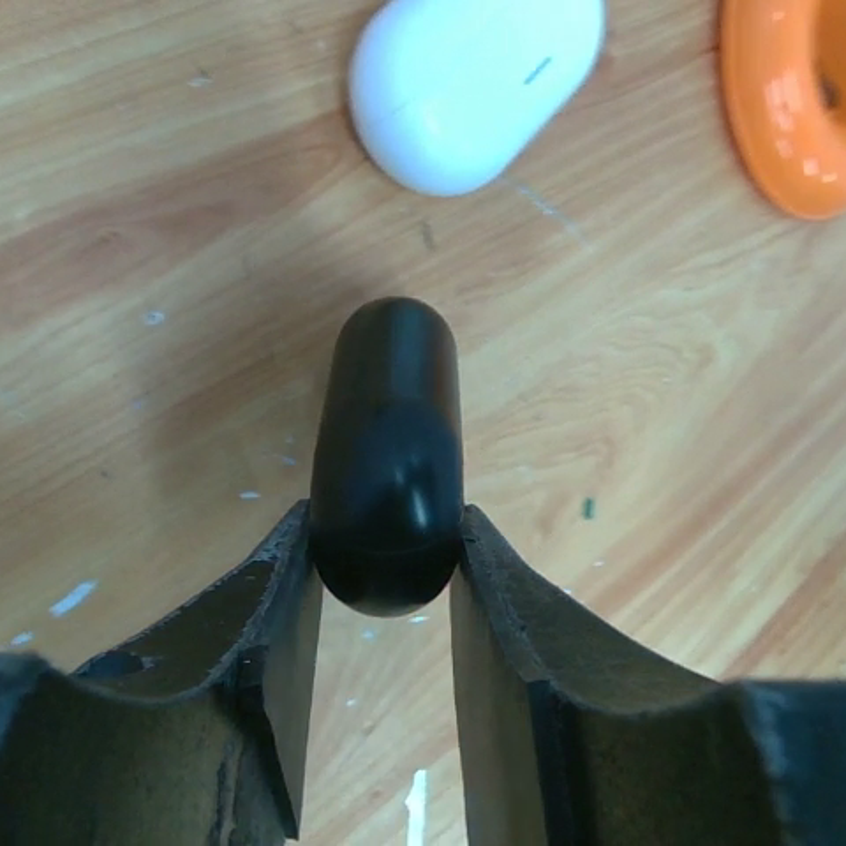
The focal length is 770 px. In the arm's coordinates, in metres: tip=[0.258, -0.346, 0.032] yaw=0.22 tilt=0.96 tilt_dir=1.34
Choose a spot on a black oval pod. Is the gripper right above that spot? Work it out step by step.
Black oval pod: at (388, 457)
Going straight down, the gripper lands at: (336, 503)
Error right in the picture ≈ -0.016 m (as if seen from straight overhead; perspective puts the point's pixel right of the landing spot)
Error up in the picture ≈ 0.016 m
Picture right, in the arm's axes = (cos(yaw), sin(yaw)) = (cos(0.22), sin(0.22)) = (0.976, 0.218)
Picture up, in the arm's axes = (-sin(yaw), cos(yaw)) = (-0.218, 0.976)
Move = error right × picture right + error up × picture up = -0.016 × (0.976, 0.218) + 0.016 × (-0.218, 0.976) = (-0.019, 0.012) m
New position = tip + move = (0.258, -0.346) + (-0.019, 0.012) = (0.239, -0.334) m
Length of the move = √((-0.019)² + 0.012²) = 0.022 m
Lined up (within 0.02 m)? 0.022 ≥ 0.02, so no
